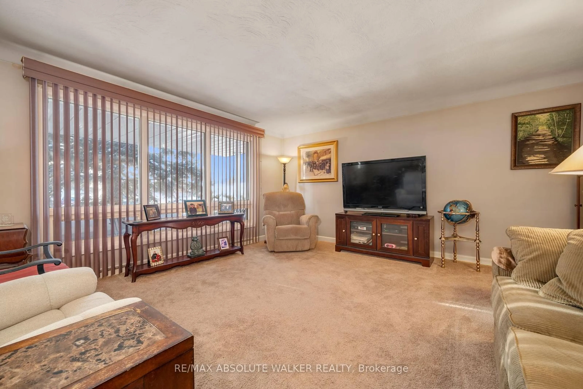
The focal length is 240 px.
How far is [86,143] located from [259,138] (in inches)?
109

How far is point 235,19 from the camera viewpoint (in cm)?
192

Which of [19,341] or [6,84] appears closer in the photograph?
[19,341]

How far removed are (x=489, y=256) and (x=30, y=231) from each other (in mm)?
5362

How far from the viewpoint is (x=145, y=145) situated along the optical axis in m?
3.19

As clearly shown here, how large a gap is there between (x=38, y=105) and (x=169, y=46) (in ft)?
4.92

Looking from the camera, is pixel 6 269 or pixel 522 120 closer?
pixel 6 269

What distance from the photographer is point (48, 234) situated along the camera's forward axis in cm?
245

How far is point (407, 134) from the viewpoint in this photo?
153 inches

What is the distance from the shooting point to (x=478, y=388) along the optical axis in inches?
49.2

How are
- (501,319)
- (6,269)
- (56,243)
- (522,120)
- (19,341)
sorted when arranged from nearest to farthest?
(19,341) → (501,319) → (6,269) → (56,243) → (522,120)

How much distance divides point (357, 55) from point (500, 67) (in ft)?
5.31

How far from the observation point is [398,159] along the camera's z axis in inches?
147

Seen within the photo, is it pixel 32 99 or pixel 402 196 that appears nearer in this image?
pixel 32 99

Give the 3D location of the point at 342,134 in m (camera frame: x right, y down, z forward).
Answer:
(0.98, -1.15, 4.60)

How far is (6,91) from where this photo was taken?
229cm

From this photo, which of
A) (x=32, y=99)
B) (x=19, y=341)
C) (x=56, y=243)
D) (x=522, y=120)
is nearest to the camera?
(x=19, y=341)

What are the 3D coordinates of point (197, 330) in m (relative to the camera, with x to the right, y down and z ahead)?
(-0.70, 1.02, 1.80)

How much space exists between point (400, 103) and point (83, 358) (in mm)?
4221

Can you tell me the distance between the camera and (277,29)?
6.66ft

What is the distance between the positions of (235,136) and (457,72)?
3343 millimetres

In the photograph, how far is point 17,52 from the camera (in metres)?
2.30

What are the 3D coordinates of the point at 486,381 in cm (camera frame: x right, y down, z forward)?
(105, 101, 129)
